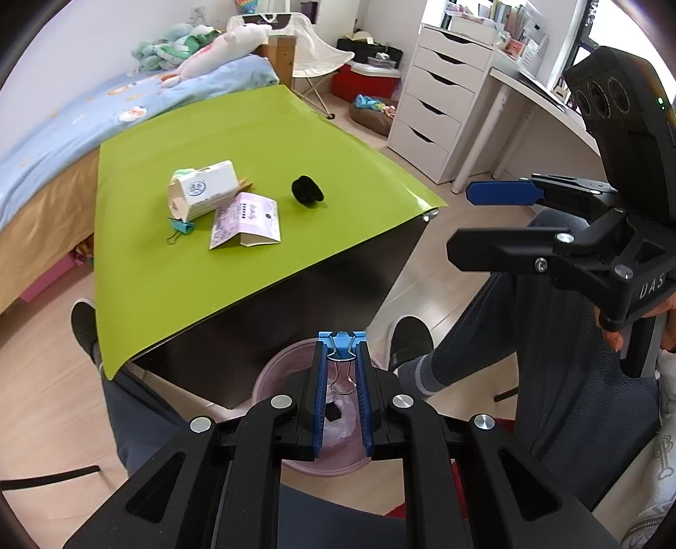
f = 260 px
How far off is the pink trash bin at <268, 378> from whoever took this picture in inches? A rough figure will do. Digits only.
14
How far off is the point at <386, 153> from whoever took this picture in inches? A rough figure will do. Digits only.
46
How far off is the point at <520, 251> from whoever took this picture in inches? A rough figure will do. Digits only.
3
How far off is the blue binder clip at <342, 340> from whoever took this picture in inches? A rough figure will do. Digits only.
5
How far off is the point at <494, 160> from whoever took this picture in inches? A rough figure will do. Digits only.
47
